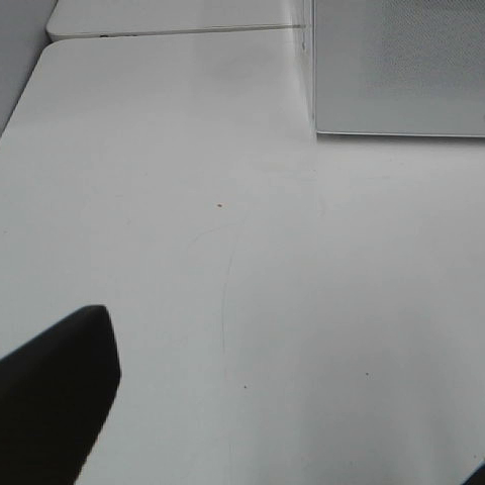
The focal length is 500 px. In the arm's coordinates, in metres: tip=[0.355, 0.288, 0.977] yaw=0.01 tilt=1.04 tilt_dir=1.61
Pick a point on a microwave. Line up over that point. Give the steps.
Microwave: at (419, 68)
Spot straight below the gripper: below the picture
Offset right in the picture ≈ 0.097 m
Offset up in the picture ≈ 0.369 m
Picture right, in the arm's axes = (cos(yaw), sin(yaw)) = (cos(0.01), sin(0.01)) = (1.000, 0.010)
Picture up, in the arm's axes = (-sin(yaw), cos(yaw)) = (-0.010, 1.000)
Move = offset right × picture right + offset up × picture up = 0.097 × (1.000, 0.010) + 0.369 × (-0.010, 1.000) = (0.093, 0.370) m
Goal = tip + move = (0.355, 0.288) + (0.093, 0.370) = (0.448, 0.658) m
Distance to move = √(0.093² + 0.370²) = 0.382 m
Lined up to begin with (within 0.02 m)? 0.382 ≥ 0.02, so no
